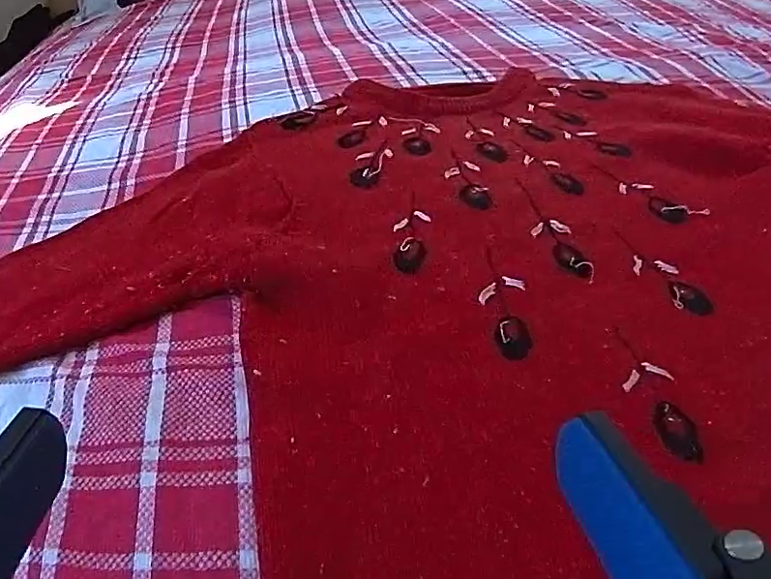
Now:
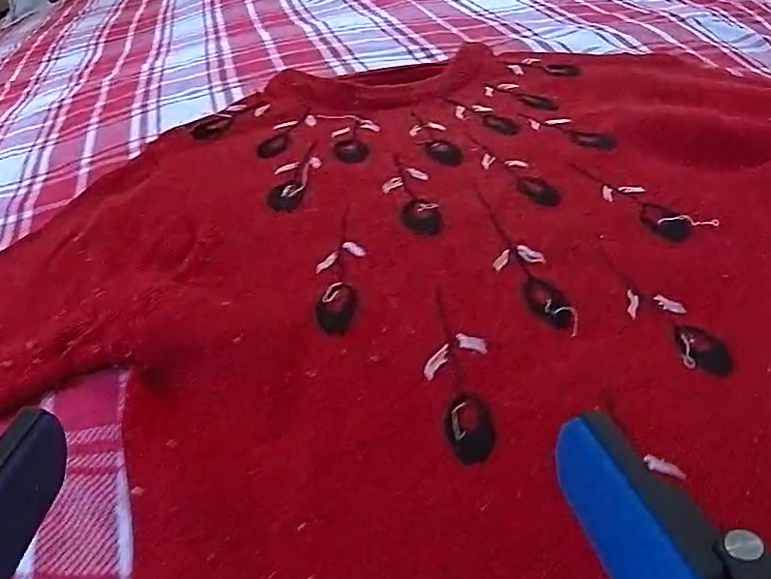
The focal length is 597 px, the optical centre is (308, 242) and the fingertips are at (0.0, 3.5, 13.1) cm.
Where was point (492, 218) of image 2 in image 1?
[530, 200]
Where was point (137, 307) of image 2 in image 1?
[247, 248]
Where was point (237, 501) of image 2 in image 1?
[337, 380]
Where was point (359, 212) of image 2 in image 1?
[425, 191]
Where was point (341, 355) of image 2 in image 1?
[413, 286]
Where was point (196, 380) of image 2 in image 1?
[301, 299]
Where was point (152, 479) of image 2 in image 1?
[267, 366]
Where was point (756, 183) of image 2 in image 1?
[745, 187]
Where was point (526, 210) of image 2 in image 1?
[557, 197]
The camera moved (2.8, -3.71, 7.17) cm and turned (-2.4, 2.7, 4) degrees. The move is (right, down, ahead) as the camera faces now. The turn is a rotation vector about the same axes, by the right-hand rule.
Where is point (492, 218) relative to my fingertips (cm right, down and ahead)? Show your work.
Match in image 1: (530, 200)
Lens distortion: small
Without the rotation = (530, 200) rotated by (2.4, -2.7, -4) degrees = (495, 161)
Disparity in y = 161 - 218 = -57 px
Pixels from centre = 161 - 242 = -81 px
Depth = (focal length * move down - pixels from centre * move ahead) / disparity = (597 * (-3.71) - (-81) * 7.17) / (-57) = (-2214.87 - (-580.77)) / (-57) = -1634.1 / (-57) = 28.7 cm
Right of the camera ~ 9.1 cm
Down from the camera ~ -1.2 cm
Offset = (right, down, depth) - fingertips = (9.1, -1.2, 28.7) - (0.0, 3.5, 13.1) = (9.1, -4.7, 15.6) cm
If I closed now, would that point be between the fingertips? no
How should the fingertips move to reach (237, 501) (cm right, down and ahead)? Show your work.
Match in image 1: (337, 380)
Lens distortion: too large to triangulate
Depth ~ 18.3 cm
Right of the camera ~ -2.3 cm
Down from the camera ~ 8.5 cm
Offset = (right, down, depth) - fingertips = (-2.3, 8.5, 18.3) - (0.0, 3.5, 13.1) = (-2.3, 5.0, 5.2) cm
If I closed now, would that point be between the fingertips? no
